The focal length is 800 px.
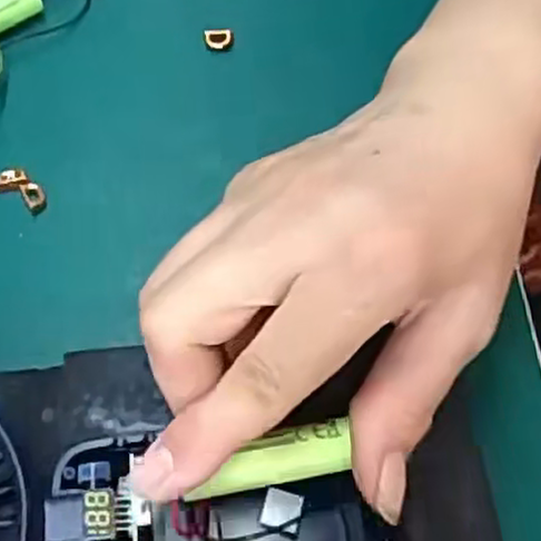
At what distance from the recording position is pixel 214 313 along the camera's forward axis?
20.8cm

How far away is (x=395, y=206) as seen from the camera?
0.668ft

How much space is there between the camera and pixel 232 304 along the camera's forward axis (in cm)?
20.8

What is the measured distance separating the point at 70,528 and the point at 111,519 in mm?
16

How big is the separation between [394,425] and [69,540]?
9.4 centimetres

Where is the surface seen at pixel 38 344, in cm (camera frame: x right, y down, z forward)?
(-8.3, 2.6, 28.5)

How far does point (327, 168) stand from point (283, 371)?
5.5 centimetres

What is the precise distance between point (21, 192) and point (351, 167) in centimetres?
15.8

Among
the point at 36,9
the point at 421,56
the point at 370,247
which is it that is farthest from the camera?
the point at 36,9

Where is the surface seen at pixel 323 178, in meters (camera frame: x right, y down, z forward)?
(0.014, -0.025, 0.213)

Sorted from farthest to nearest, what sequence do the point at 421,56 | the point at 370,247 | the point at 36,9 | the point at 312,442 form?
the point at 36,9, the point at 421,56, the point at 312,442, the point at 370,247

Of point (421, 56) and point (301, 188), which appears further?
point (421, 56)

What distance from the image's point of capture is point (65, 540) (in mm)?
225

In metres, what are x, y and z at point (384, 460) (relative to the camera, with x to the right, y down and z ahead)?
(0.029, 0.049, 0.216)

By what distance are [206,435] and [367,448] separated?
0.043 m

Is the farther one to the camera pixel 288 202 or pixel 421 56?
pixel 421 56

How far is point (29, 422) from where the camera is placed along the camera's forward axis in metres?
0.268

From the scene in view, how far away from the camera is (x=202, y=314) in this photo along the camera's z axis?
20.8 centimetres

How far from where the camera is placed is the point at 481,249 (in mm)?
217

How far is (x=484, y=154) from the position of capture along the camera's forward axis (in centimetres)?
22.3

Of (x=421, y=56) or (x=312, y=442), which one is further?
(x=421, y=56)

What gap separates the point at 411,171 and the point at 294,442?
0.079 m

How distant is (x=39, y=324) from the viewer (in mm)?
291
